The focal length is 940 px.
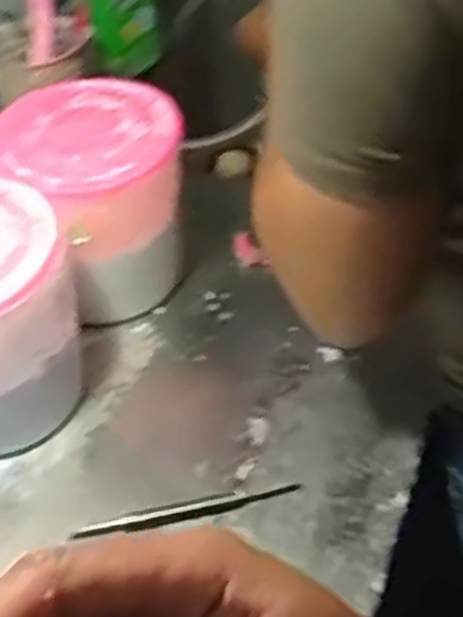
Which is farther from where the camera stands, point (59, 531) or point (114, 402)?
point (114, 402)

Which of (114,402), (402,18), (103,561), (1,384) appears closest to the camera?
(103,561)

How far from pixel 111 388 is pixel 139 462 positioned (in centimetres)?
7.6

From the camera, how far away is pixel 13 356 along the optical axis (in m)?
0.664

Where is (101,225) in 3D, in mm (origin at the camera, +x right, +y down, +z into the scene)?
(-104, -66, 745)

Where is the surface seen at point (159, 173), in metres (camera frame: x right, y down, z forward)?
(-0.056, -0.105, 0.734)

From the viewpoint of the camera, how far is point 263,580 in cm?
24.9

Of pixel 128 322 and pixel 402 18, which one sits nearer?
pixel 402 18

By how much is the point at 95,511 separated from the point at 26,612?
484mm

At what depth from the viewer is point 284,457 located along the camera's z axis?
28.63 inches

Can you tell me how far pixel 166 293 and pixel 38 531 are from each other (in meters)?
0.247

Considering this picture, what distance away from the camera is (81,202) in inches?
28.88

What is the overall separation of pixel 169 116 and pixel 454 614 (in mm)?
552

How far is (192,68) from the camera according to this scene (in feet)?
4.322

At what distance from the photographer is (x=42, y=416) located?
79.9cm

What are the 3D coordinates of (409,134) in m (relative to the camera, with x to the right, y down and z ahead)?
(0.085, -0.083, 0.454)

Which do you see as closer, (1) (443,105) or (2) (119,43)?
(1) (443,105)

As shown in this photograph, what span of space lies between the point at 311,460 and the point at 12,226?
28.3 centimetres

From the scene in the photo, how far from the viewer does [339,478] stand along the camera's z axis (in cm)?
69.9

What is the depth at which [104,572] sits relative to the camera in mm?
232

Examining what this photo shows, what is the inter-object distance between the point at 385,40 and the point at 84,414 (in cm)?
43.2

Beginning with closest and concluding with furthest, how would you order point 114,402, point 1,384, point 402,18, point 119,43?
point 402,18
point 1,384
point 114,402
point 119,43

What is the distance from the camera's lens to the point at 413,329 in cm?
68.4
